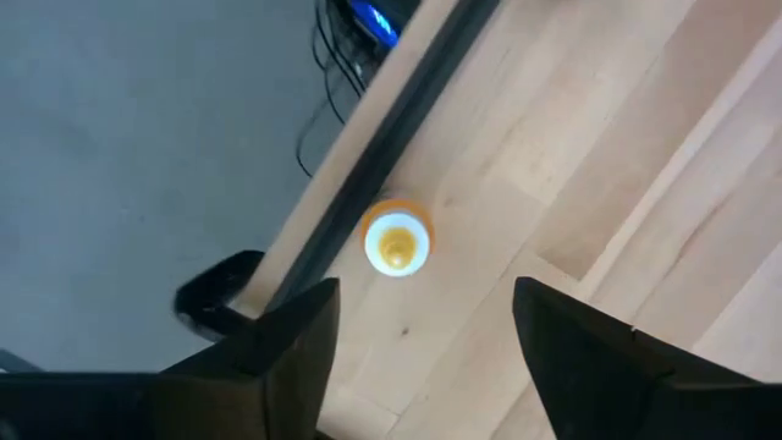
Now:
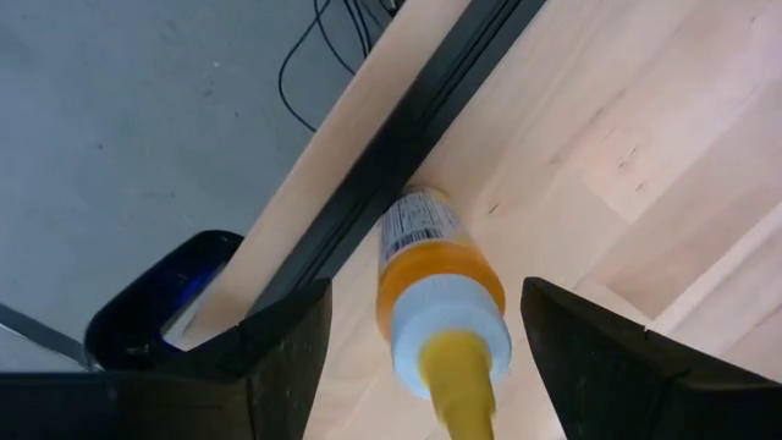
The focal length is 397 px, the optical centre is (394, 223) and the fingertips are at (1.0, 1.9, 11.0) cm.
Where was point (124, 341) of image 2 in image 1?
[201, 303]
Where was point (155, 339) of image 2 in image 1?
[220, 304]
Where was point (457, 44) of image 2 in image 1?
[409, 94]
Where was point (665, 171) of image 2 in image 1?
[564, 168]
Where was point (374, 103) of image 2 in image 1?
[360, 134]
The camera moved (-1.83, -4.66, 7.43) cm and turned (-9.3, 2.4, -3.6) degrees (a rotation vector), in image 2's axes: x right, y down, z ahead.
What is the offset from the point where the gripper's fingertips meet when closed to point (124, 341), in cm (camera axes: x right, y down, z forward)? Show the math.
Same point in image 1: (201, 303)
Lens distortion: small
Corrected for the turn = (201, 303) rotated by (9.3, -2.4, 3.6) degrees = (181, 226)
Shift in y = 226 - 341 = -115 px
Pixels from centre = 226 - 223 = 3 px
Depth = (focal length * move down - pixels from centre * move ahead) / shift = (397 * (-4.66) - 3 * 7.43) / (-115) = (-1850.02 - 22.29) / (-115) = -1872.31 / (-115) = 16.3 cm
Right of the camera ~ -11.3 cm
Down from the camera ~ 4.9 cm
From the fingertips = (right, down, depth) - fingertips = (-11.3, 4.9, 16.3) - (1.0, 1.9, 11.0) = (-12.3, 3.0, 5.3) cm
If I closed now, would that point be between the fingertips? no
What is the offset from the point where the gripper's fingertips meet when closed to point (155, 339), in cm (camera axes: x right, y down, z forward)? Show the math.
Same point in image 1: (220, 304)
Lens distortion: small
Corrected for the turn = (220, 304) rotated by (9.3, -2.4, 3.6) degrees = (200, 228)
Shift in y = 228 - 339 = -111 px
Pixels from centre = 228 - 223 = 5 px
Depth = (focal length * move down - pixels from centre * move ahead) / shift = (397 * (-4.66) - 5 * 7.43) / (-111) = (-1850.02 - 37.15) / (-111) = -1887.17 / (-111) = 17.0 cm
Right of the camera ~ -10.4 cm
Down from the camera ~ 5.0 cm
From the fingertips = (right, down, depth) - fingertips = (-10.4, 5.0, 17.0) - (1.0, 1.9, 11.0) = (-11.4, 3.1, 6.0) cm
If I closed now, would that point be between the fingertips? no
